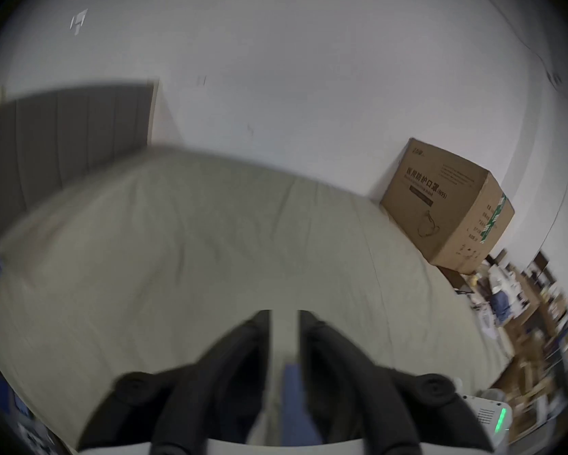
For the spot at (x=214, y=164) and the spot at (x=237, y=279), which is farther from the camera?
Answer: spot at (x=214, y=164)
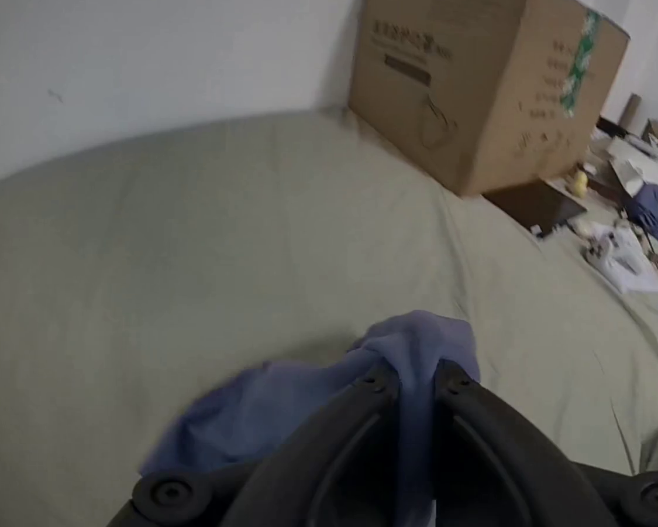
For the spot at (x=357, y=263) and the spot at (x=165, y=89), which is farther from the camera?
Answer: spot at (x=165, y=89)
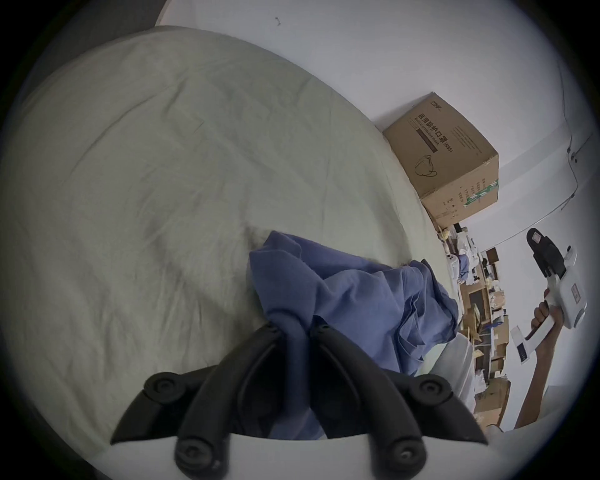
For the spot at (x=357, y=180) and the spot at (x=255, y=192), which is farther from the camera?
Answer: spot at (x=357, y=180)
